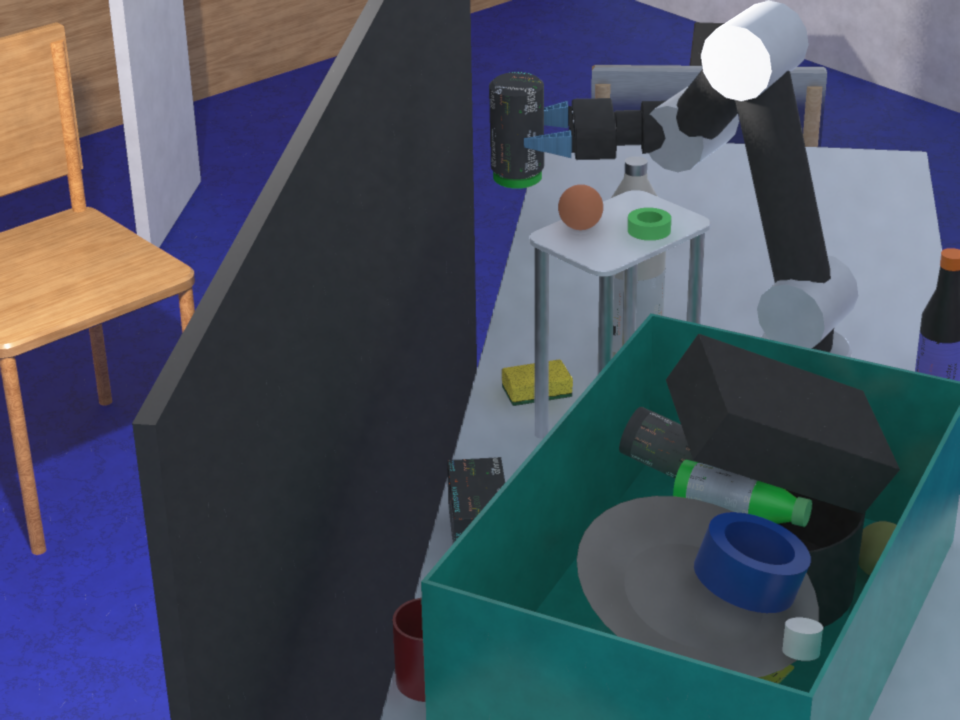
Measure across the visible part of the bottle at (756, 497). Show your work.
True size ≈ 15.2 cm
Opposite edges: (676, 476), (810, 512)
Size in the image = sqrt((810 - 676)^2 + (512 - 476)^2) = 139 px
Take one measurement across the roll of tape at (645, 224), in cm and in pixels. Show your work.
True size ≈ 5.2 cm
Opposite edges: (628, 224), (670, 224)
Size in the image = 670 - 628 = 42 px
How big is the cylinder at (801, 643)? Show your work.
True size ≈ 4.1 cm
Opposite edges: (800, 659), (804, 618)
Size in the image = sqrt((804 - 800)^2 + (659 - 618)^2) = 41 px
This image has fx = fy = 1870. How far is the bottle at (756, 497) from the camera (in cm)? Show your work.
Distance from the camera = focal length * true size / size in the image = 1870 * 15.2 / 139 = 204.5 cm
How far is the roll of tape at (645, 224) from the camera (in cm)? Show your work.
Distance from the camera = focal length * true size / size in the image = 1870 * 5.2 / 42 = 231.5 cm
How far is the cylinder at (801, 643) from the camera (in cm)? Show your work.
Distance from the camera = focal length * true size / size in the image = 1870 * 4.1 / 41 = 187.0 cm
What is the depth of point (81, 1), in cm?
509.1
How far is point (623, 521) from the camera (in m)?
1.977
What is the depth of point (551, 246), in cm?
229.7
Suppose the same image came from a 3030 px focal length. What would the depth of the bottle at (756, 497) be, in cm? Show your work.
Distance from the camera = focal length * true size / size in the image = 3030 * 15.2 / 139 = 331.3 cm
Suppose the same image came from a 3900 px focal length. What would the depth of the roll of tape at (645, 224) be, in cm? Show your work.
Distance from the camera = focal length * true size / size in the image = 3900 * 5.2 / 42 = 482.9 cm
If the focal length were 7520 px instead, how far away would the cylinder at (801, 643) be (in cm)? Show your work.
Distance from the camera = focal length * true size / size in the image = 7520 * 4.1 / 41 = 752.0 cm
